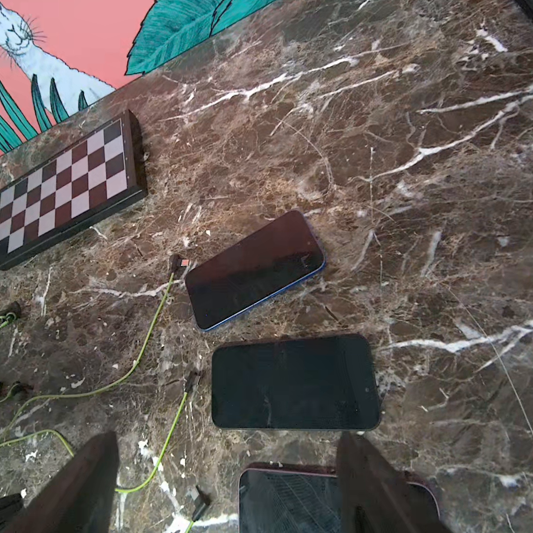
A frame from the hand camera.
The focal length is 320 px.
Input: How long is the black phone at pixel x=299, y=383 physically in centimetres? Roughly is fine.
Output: Approx. 14 centimeters.
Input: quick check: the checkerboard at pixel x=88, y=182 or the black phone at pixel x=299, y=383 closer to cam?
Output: The black phone.
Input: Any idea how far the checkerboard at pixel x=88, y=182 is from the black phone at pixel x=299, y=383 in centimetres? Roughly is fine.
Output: Approx. 38 centimeters.
